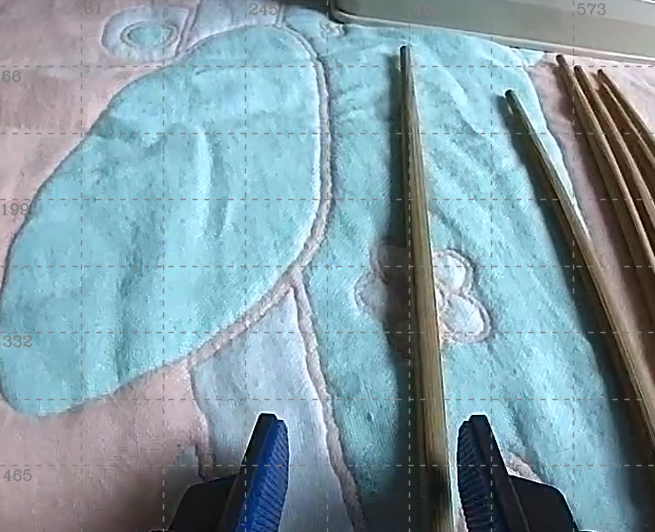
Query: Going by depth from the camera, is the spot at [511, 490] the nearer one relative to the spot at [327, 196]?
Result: yes
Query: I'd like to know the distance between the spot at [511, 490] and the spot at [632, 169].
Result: 6.6 inches
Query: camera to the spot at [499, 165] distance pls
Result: 8.3 inches
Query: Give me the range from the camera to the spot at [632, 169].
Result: 8.4 inches
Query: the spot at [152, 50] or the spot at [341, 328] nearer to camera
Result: the spot at [341, 328]
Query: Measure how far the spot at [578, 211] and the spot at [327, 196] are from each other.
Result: 3.5 inches
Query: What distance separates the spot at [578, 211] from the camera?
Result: 8.0 inches
